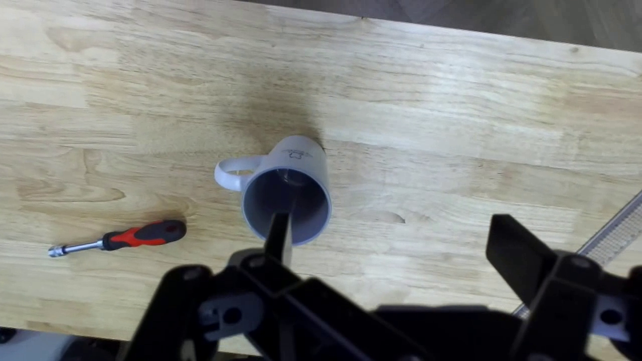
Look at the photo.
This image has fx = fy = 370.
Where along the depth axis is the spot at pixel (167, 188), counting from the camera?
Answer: 48.0 cm
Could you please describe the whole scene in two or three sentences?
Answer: A light wooden tabletop is seen from above, with a pale mug near the middle and a red and black hand tool with a metal shaft to its left. The black jaws of a gripper reach in from the bottom of the picture. A ruler-like metallic strip lies at the right edge, and a darker floor shows beyond the table at the top.
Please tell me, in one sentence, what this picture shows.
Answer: It shows a black gripper over a light wooden table that holds a mug, a red and black hand tool and a ruler-like strip.
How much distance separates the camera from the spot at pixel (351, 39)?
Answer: 40.1 cm
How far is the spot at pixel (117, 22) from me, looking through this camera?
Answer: 40.2 cm
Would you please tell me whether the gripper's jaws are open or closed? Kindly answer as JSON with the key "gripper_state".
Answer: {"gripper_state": "open"}
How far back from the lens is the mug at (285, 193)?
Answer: 44.4 cm
